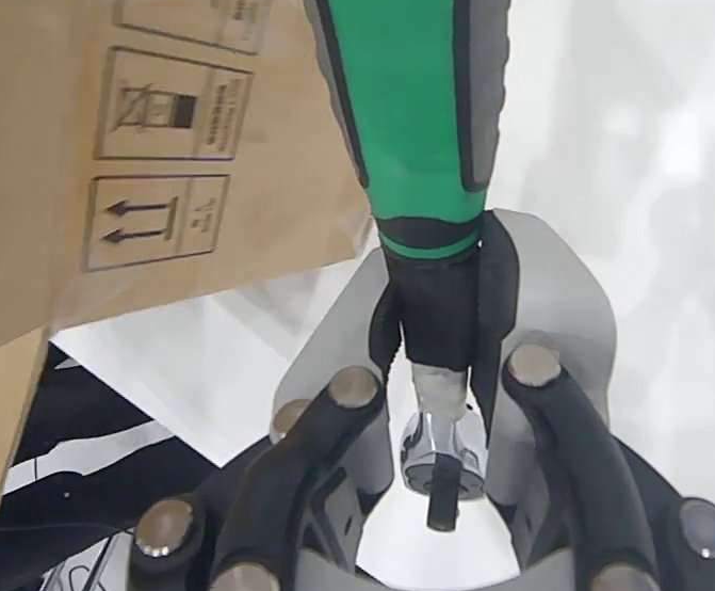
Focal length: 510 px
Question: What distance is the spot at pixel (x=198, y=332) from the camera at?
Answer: From where the picture was taken, the spot at pixel (x=198, y=332) is about 43.2 cm away.

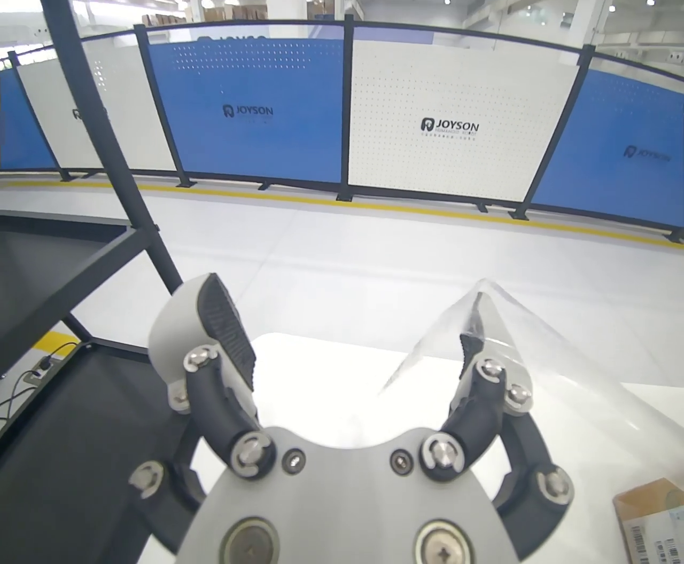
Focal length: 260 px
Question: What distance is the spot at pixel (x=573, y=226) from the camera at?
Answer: From where the picture was taken, the spot at pixel (x=573, y=226) is about 209.9 cm away.

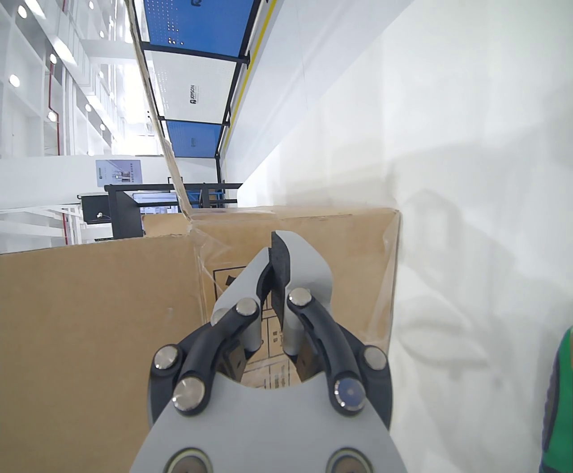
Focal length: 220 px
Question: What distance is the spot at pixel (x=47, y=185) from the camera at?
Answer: From where the picture was taken, the spot at pixel (x=47, y=185) is about 265.5 cm away.

